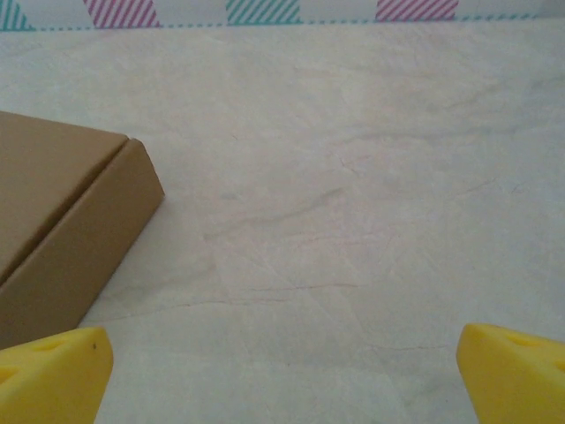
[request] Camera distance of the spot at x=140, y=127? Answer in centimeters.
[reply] The depth is 28.8 centimeters.
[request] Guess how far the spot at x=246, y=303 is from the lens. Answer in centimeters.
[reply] It's 18.7 centimeters away.
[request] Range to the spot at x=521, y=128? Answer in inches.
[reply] Approximately 10.1 inches.
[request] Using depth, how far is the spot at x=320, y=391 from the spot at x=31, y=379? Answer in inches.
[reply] 4.9 inches
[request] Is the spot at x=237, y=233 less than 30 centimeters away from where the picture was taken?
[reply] Yes
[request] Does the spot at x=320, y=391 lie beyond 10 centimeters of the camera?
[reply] Yes
